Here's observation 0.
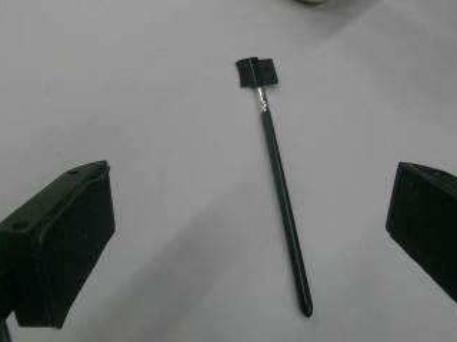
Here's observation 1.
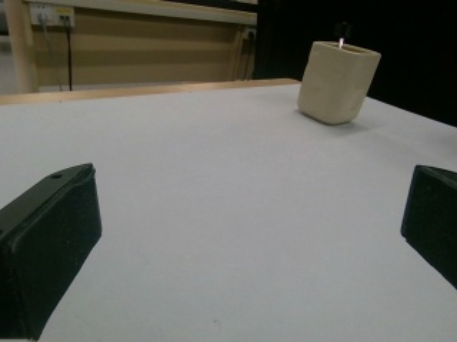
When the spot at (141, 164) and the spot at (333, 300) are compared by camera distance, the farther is the spot at (141, 164).
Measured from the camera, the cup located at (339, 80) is 44 centimetres away.
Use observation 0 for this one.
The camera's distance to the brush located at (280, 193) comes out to 17 centimetres.
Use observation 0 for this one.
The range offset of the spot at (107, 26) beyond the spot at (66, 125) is 5 centimetres.
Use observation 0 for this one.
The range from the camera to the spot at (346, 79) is 22 centimetres.
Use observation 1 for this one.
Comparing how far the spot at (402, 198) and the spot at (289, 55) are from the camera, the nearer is the spot at (402, 198).
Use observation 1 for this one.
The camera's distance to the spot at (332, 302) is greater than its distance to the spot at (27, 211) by 13 centimetres.
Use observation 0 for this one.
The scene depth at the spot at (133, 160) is 17 centimetres.
